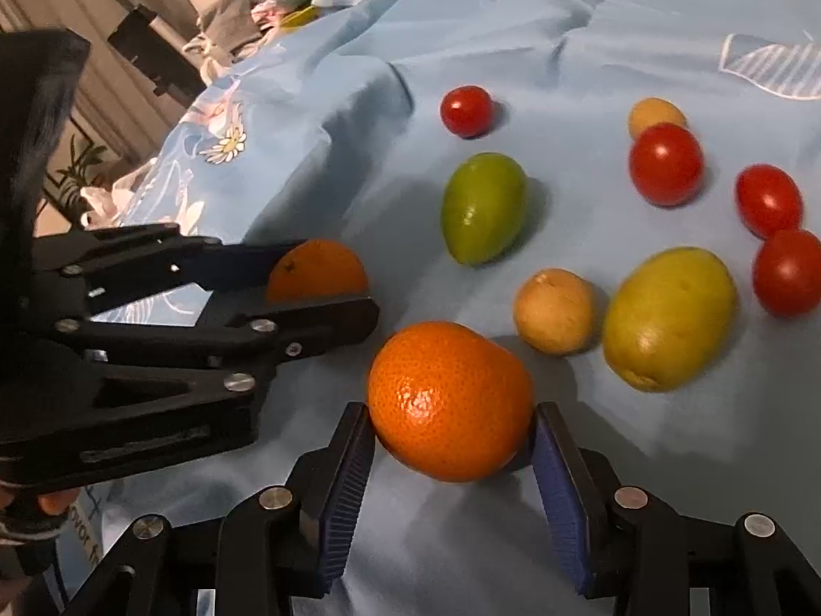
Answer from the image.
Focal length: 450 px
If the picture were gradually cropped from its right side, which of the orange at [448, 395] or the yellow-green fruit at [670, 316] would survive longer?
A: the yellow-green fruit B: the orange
B
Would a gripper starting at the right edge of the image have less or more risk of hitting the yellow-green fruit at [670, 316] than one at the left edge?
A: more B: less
A
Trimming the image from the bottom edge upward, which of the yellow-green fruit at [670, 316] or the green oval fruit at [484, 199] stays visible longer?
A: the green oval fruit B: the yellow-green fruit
A
